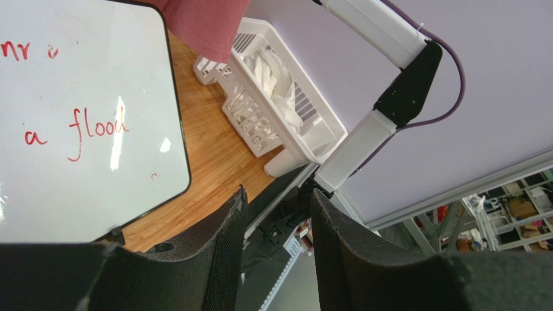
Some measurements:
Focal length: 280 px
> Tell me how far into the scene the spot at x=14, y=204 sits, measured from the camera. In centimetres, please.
28.5
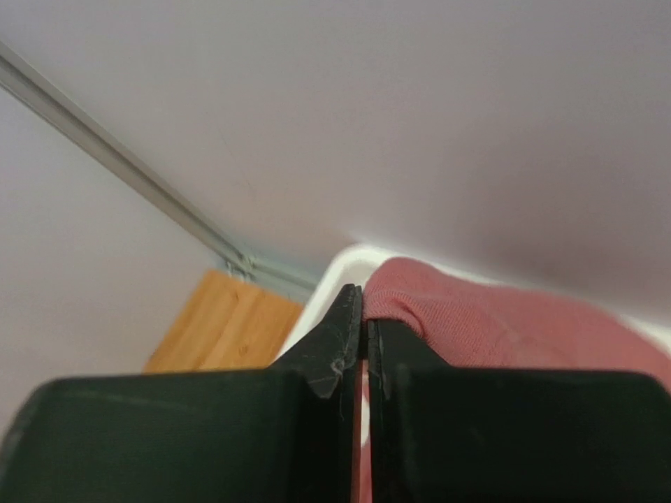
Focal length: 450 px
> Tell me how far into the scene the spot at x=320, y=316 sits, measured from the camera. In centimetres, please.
43.9
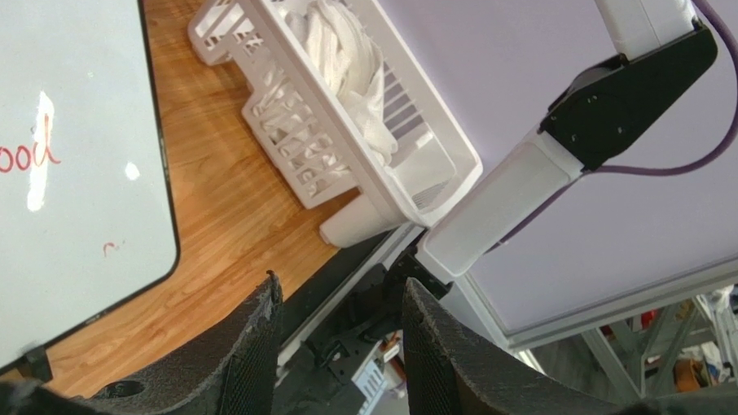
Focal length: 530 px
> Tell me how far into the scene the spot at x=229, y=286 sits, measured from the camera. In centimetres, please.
55.6
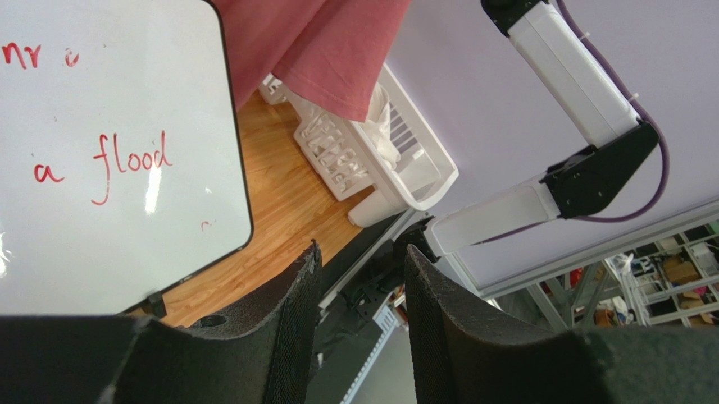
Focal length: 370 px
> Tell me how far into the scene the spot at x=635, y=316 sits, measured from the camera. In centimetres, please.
231.4
